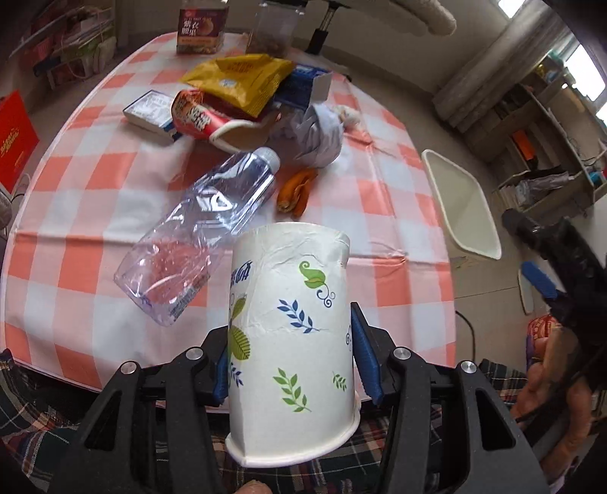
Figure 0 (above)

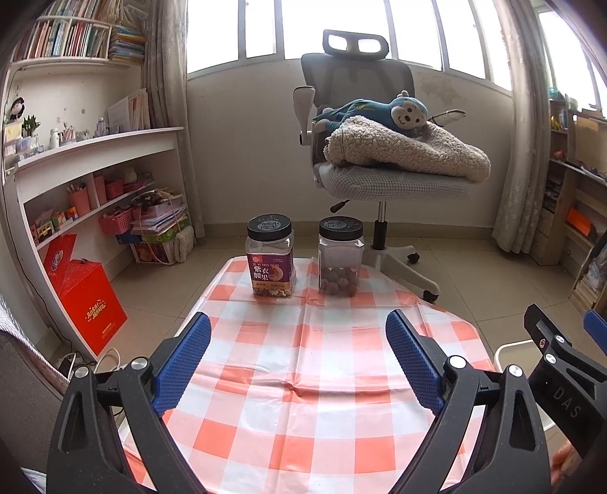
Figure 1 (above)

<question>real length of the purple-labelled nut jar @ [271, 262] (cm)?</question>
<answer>about 18.4 centimetres</answer>
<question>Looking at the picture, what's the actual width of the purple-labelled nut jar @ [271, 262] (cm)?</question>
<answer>about 9.7 centimetres</answer>
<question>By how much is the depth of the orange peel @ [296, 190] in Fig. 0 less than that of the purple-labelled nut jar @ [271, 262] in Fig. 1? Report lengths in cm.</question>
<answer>24.5 centimetres</answer>
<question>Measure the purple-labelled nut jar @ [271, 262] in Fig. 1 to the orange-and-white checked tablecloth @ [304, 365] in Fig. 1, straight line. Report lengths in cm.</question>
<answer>about 21.8 centimetres</answer>
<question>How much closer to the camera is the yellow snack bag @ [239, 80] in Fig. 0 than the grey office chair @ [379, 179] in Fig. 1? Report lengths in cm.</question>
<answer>31.4 centimetres</answer>
